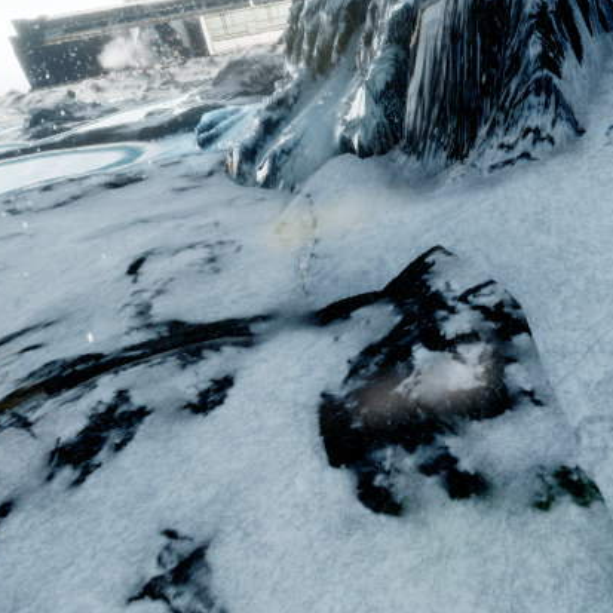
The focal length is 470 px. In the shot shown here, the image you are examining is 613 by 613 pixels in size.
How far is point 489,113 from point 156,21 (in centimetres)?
3993

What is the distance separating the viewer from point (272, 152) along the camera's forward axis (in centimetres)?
966

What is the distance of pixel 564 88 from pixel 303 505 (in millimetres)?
4927

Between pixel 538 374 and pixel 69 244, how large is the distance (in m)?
8.66

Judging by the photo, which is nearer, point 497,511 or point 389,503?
point 497,511

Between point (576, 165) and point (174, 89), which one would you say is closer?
point (576, 165)

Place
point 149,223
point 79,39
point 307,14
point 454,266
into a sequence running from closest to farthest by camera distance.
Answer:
point 454,266, point 149,223, point 307,14, point 79,39

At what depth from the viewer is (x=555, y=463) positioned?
275cm

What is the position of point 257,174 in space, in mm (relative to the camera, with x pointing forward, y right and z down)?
(10001, -955, -2766)

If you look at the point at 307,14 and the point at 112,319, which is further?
the point at 307,14

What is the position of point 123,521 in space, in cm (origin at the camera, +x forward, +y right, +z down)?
(325, -114, 137)

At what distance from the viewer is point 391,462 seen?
3.09 meters

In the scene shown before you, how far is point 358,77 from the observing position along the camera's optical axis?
29.1 feet

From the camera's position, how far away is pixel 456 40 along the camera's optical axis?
226 inches

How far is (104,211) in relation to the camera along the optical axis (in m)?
10.8

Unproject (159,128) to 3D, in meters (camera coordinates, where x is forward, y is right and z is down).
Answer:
(18.04, -5.26, -6.58)

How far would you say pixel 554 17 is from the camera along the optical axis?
16.0ft

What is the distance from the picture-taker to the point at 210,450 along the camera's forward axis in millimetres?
3613

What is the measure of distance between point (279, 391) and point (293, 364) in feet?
1.08

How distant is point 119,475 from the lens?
140 inches

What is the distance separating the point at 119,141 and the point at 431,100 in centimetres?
1528

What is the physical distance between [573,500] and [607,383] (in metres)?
0.86

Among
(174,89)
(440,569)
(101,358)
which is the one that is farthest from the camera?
(174,89)
